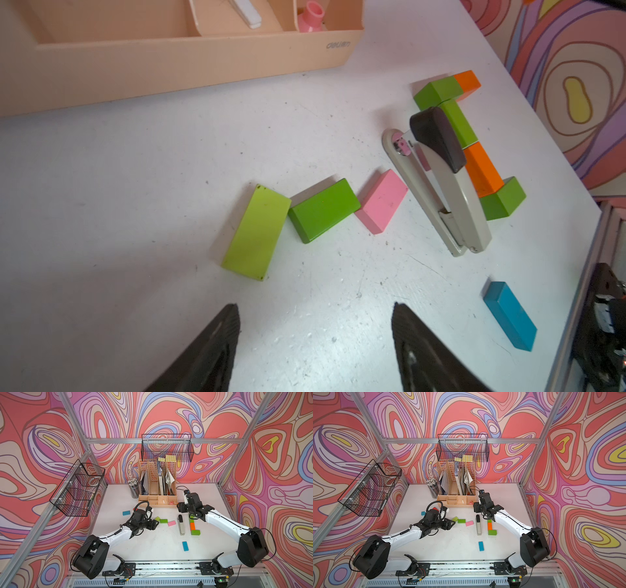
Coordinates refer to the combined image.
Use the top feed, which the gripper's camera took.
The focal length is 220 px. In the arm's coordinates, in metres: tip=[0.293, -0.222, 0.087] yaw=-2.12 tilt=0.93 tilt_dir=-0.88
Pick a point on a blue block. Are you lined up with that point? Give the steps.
Blue block: at (509, 315)
Going straight down, the gripper lands at: (274, 305)
Offset right in the picture ~ 0.241 m
Offset up in the picture ~ -0.015 m
Picture right, in the arm's axes = (cos(yaw), sin(yaw)) = (cos(-2.12), sin(-2.12)) = (-0.522, -0.853)
Picture up, in the arm's axes = (-sin(yaw), cos(yaw)) = (0.853, -0.522)
Move = offset right * picture right + offset up * picture up = 0.241 * (-0.522, -0.853) + (-0.015) * (0.853, -0.522) = (-0.139, -0.198) m
Goal = tip + move = (0.293, -0.222) + (-0.139, -0.198) = (0.154, -0.420) m
Distance to move = sqrt((-0.139)**2 + (-0.198)**2) = 0.242 m
Lined up (within 0.02 m)? 0.242 >= 0.02, so no
